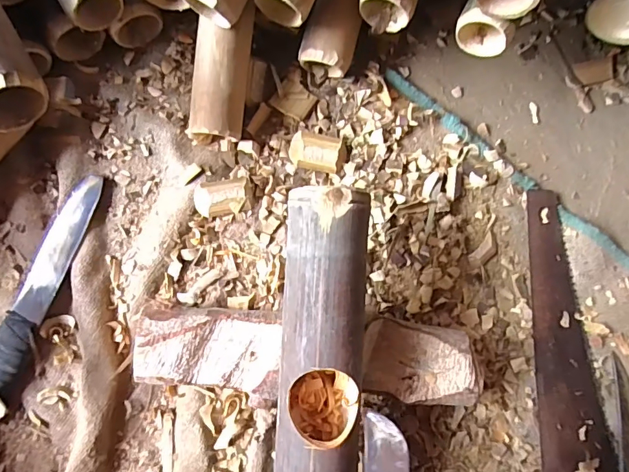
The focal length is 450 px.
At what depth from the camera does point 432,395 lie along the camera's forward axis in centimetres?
42.6

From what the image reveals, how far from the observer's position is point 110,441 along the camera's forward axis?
429 millimetres

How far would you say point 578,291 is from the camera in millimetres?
520

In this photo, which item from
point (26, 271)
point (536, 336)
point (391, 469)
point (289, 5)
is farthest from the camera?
point (536, 336)

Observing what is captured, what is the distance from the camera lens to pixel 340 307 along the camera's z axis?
1.188ft

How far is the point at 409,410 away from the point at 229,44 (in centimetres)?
41.7

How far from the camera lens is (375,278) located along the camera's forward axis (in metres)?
0.489

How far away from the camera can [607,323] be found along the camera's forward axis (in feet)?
1.689

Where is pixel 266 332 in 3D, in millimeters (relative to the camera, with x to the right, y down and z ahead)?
(-46, 90, 416)

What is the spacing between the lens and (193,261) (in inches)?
18.29

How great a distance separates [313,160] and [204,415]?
28.5cm

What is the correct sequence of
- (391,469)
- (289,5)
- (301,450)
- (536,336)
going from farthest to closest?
(536,336), (289,5), (301,450), (391,469)

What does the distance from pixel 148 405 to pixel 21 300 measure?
16.2cm

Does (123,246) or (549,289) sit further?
(549,289)

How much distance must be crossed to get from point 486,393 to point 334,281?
0.822 feet

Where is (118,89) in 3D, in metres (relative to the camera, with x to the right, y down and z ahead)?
(-0.213, -0.159, 0.478)

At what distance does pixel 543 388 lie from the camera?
0.492 metres

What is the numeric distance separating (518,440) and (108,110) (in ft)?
1.861

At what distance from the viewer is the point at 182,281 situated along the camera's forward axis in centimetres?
46.4

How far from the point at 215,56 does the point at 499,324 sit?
1.364 feet

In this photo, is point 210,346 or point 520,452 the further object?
point 520,452

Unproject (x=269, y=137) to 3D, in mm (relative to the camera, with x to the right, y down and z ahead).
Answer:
(-51, -110, 496)
